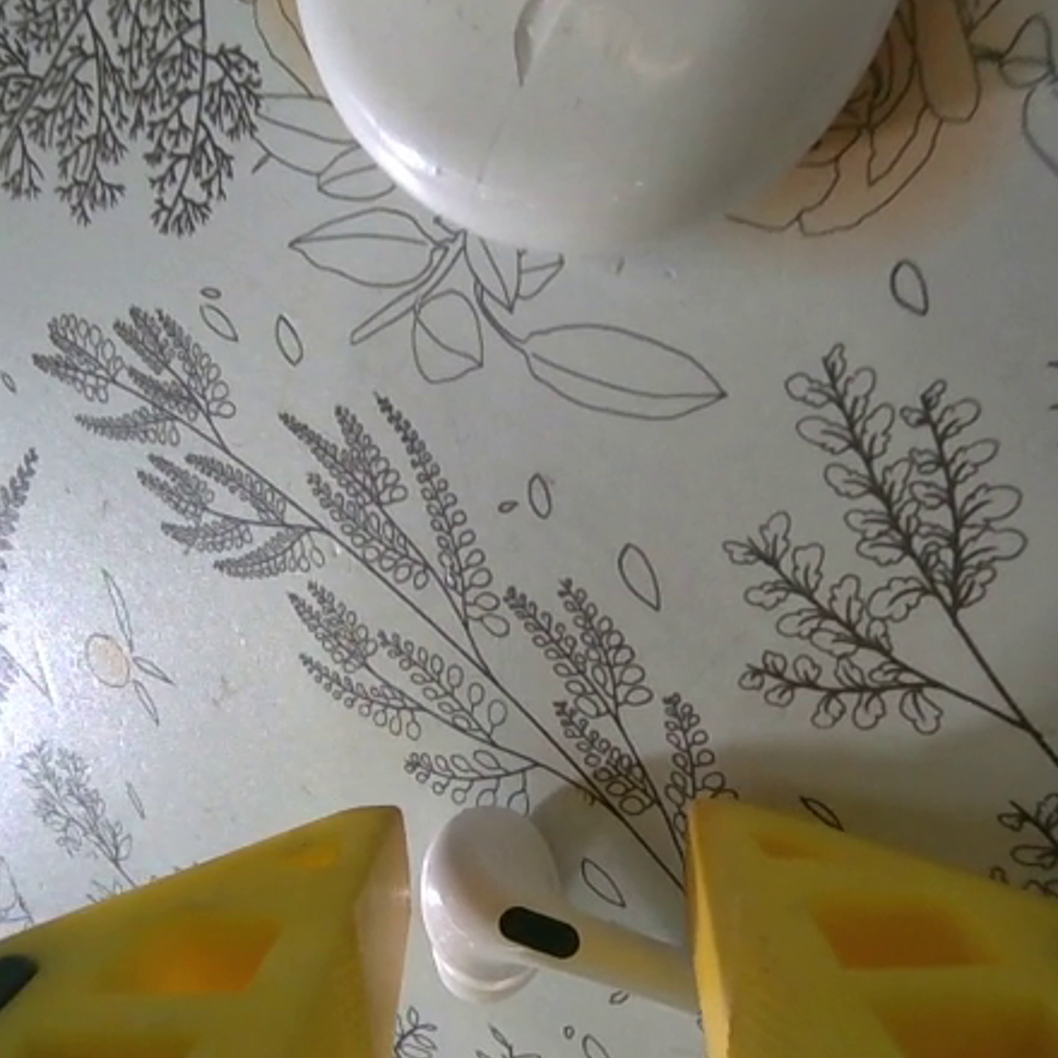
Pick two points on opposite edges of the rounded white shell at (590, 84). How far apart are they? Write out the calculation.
Actual size ≈ 4.2 cm
Endpoints: (323, 84), (854, 84)
Apparent size = 854 − 323 = 531 px
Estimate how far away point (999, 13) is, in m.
0.072
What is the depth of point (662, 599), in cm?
9.5
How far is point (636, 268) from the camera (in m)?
0.088
